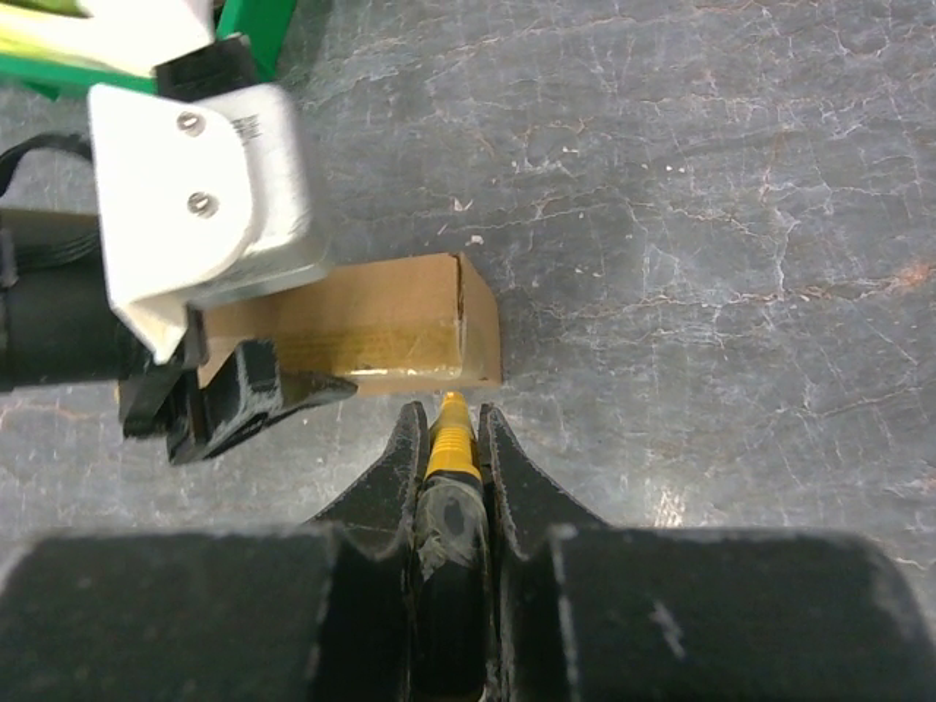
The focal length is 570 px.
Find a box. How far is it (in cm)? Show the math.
Position in the image: (404, 325)
Opposite edges: (342, 266), (352, 379)
Size in pixels = sqrt((352 - 342)^2 + (379 - 266)^2) = 113 px
Physical size: about 5.2 cm
Depth = focal length * physical size / size in pixels = 570 * 5.2 / 113 = 26.2 cm
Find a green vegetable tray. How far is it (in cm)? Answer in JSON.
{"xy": [261, 21], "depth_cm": 36.3}
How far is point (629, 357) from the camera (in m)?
0.318
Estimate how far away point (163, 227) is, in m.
0.121
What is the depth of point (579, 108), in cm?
34.2
